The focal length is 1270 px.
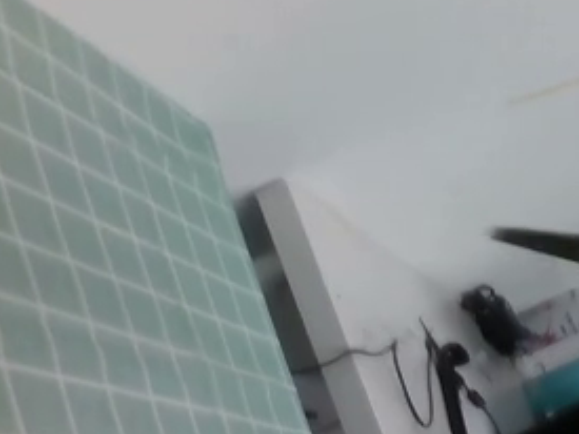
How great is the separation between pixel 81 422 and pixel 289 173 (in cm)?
44.9

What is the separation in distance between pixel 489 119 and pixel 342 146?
136 millimetres

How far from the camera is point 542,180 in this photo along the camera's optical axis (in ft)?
4.108

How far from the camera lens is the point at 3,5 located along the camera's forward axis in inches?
34.30

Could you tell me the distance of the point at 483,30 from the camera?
3.299 feet

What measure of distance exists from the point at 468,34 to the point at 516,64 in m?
0.073

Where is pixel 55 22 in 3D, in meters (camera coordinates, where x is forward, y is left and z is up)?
(0.896, 0.158, 0.133)

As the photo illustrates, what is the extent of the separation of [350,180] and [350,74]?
16.5 cm

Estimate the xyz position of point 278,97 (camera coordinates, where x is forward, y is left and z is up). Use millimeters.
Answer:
(1020, 8, 95)

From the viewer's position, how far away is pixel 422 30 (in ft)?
3.233

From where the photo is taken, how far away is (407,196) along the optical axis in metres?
1.212

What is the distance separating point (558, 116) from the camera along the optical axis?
115.0cm

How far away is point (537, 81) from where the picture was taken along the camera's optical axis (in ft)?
3.558

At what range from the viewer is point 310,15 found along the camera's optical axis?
935 millimetres

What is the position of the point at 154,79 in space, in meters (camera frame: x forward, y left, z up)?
(0.952, 0.098, 0.101)

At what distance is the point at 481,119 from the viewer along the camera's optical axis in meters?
1.121
